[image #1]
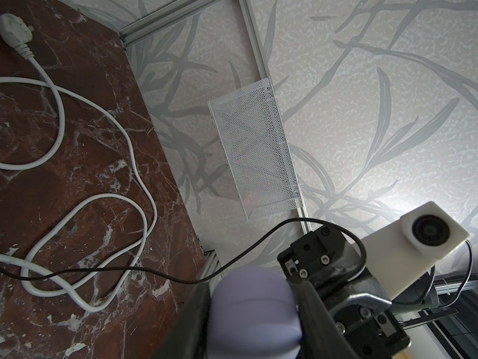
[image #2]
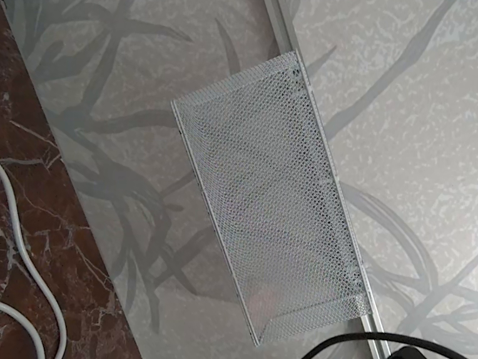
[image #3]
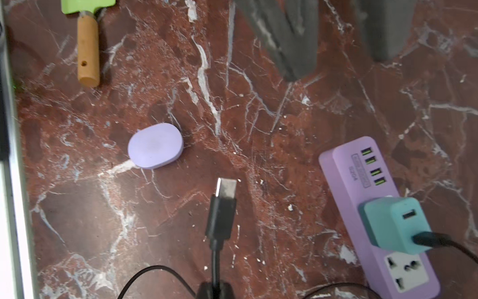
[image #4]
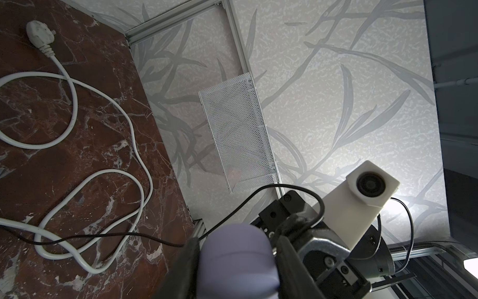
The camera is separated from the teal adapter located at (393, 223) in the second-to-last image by 20 centimetres.
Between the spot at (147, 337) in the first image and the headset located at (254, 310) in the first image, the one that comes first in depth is the headset located at (254, 310) in the first image.
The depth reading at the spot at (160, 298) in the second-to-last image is 23 centimetres.
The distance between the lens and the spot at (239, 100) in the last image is 64 centimetres.
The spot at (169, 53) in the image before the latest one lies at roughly 28 centimetres from the camera.
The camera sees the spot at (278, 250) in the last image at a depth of 9 centimetres.
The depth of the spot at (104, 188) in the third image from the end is 74 centimetres.
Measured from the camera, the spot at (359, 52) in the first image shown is 55 centimetres away.
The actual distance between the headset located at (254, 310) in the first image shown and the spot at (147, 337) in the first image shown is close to 48 centimetres.
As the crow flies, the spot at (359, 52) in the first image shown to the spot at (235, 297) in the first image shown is 70 centimetres.
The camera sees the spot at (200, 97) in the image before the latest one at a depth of 28 centimetres.
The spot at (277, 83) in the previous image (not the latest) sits 29 centimetres from the camera.
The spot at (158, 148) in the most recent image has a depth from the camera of 61 centimetres.
